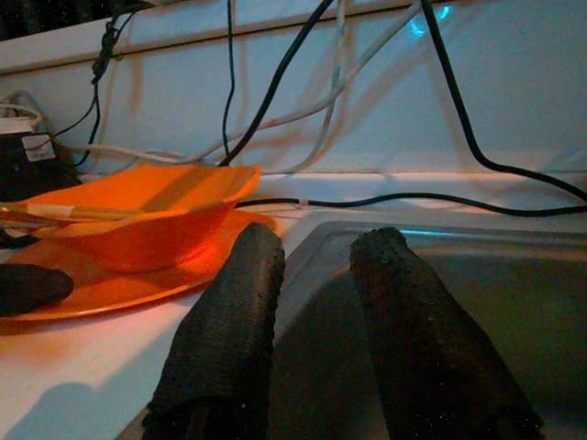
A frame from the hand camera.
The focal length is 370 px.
So which is further, pixel [445, 337] or pixel [436, 221]? Pixel [436, 221].
How far away does pixel [252, 325] sit from the point where this was shot? 65 mm.
Compare the depth of pixel [247, 270] and pixel [81, 232]. Which is farther? Pixel [81, 232].
Tell me the distance from the camera to pixel [431, 78]. 341 mm.
Tell me how far into the scene pixel [291, 119] sits, measured from the camera. 357 mm.
